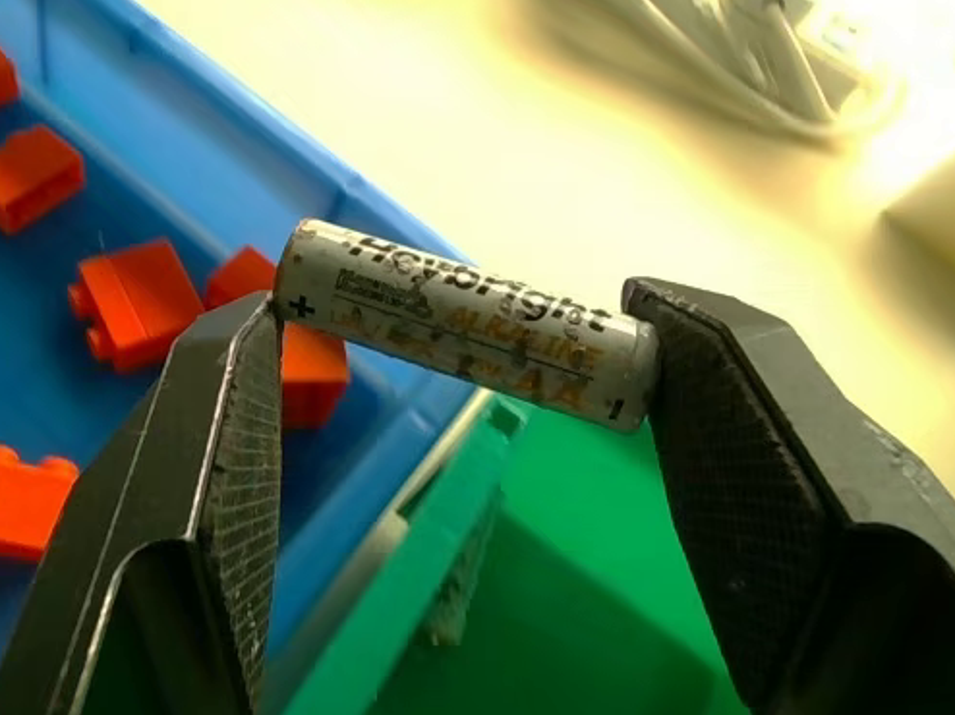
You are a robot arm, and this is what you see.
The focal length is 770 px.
Q1. What's the minimum gripper opening that fits around the battery? (Unit: cm)
A1. 1.3 cm

Q2. From the image, estimate how long the battery really is. (Unit: cm)
A2. 4.7 cm

